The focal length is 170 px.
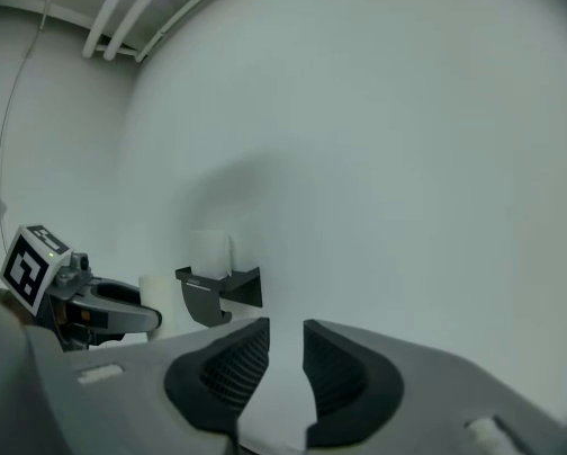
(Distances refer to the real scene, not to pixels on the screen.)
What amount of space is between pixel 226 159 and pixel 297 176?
0.622 ft

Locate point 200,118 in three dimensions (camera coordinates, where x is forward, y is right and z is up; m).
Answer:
(0.430, -0.243, 0.325)

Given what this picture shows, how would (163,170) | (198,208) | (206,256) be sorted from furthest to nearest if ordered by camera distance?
1. (163,170)
2. (198,208)
3. (206,256)

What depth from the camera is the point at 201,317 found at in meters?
0.32

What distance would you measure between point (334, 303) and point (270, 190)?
0.834 ft

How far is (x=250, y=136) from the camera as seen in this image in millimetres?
358

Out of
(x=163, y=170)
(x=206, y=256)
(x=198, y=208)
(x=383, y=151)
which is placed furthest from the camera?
(x=163, y=170)

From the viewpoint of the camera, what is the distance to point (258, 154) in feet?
1.15

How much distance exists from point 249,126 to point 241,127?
0.075 feet

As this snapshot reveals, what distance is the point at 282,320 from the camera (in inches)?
13.44

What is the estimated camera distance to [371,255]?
0.27 metres

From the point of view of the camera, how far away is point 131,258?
0.62 m

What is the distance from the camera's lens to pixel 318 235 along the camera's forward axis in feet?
1.00

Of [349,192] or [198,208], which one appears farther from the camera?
[198,208]

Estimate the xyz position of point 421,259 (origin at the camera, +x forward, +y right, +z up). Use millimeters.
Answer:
(233, 227, -50)

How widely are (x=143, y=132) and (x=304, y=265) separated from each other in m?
0.92

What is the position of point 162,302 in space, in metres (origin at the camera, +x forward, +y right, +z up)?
(0.159, -0.138, -0.084)

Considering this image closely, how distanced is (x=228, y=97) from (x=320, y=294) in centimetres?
53.2

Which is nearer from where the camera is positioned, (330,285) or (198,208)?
(330,285)

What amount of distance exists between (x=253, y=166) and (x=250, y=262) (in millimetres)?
213

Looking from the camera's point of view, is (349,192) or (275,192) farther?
(275,192)

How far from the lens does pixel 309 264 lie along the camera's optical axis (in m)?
0.31

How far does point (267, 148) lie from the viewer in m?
0.34
